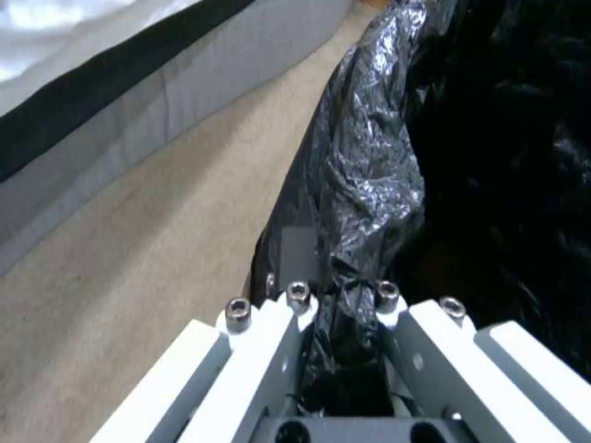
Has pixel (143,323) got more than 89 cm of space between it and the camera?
No
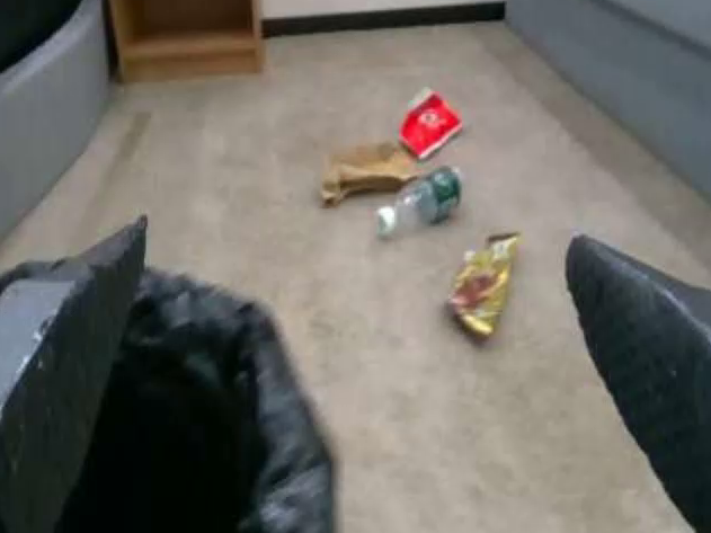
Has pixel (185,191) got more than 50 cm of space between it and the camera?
Yes
